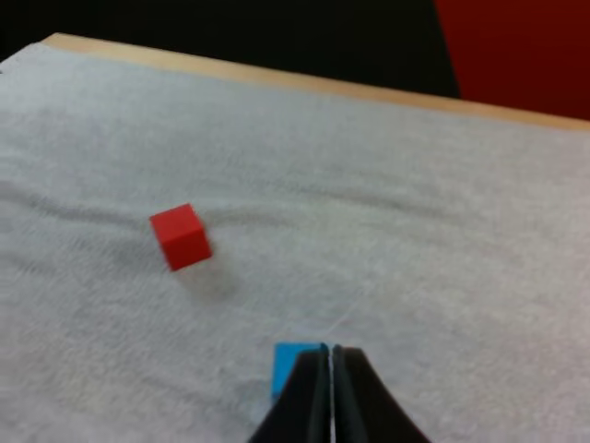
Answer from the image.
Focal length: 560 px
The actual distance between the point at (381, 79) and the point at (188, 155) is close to 463 mm.
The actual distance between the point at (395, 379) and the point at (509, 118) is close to 381 mm.
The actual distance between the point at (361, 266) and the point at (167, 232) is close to 173 mm.
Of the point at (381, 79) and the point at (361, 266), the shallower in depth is the point at (361, 266).
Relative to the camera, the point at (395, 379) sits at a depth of 414 mm.
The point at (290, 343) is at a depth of 405 mm.
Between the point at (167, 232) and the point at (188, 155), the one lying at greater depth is the point at (188, 155).
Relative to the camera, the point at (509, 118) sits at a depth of 655 mm.
